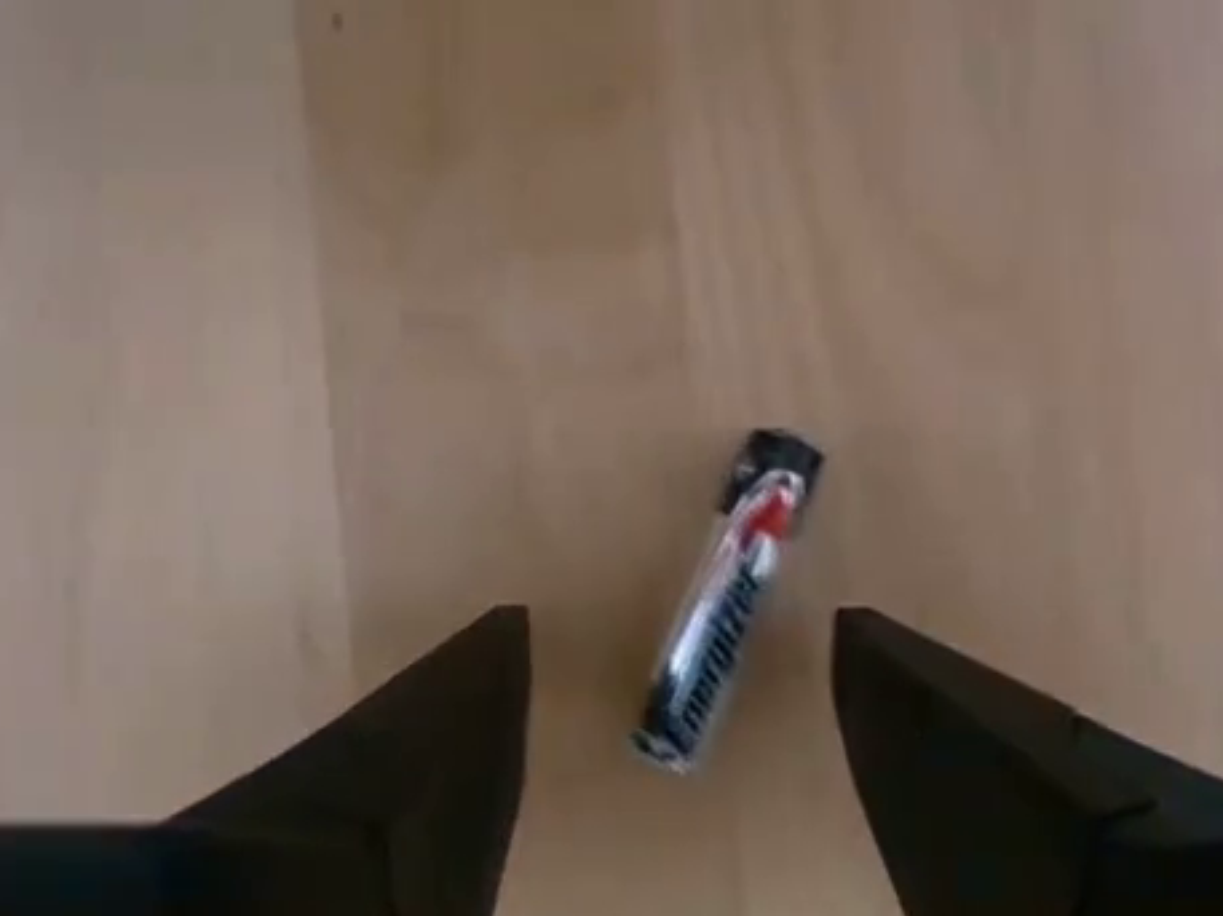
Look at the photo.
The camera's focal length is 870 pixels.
I'm curious how long the silvery battery is. Give it in centimetres. No need to be exact. -> Roughly 5 cm.
